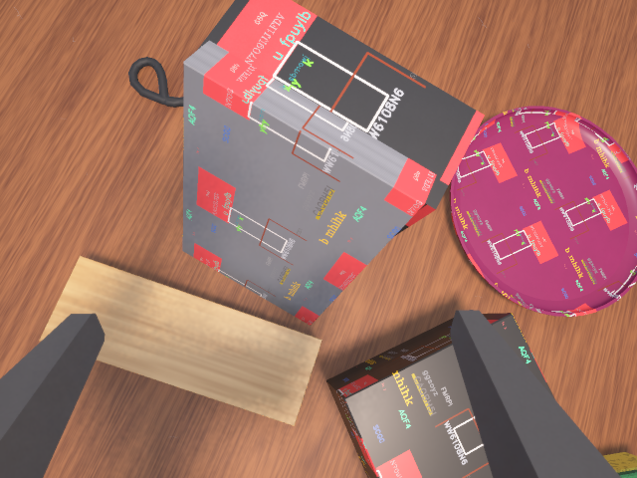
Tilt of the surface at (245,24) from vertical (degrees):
90 degrees
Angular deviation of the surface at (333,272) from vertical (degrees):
20 degrees
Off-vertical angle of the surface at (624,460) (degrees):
0 degrees
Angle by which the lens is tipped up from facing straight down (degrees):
13 degrees
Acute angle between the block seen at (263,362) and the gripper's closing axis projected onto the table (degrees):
19 degrees
